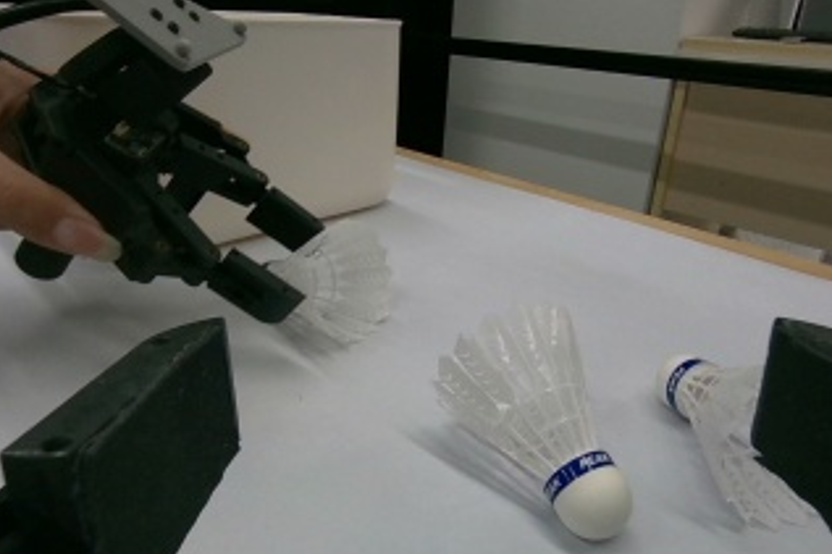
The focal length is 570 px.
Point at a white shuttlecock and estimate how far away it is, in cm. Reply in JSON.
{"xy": [510, 389], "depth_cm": 20.4}
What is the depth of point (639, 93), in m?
1.448
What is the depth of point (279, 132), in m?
0.395
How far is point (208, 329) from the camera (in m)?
0.087
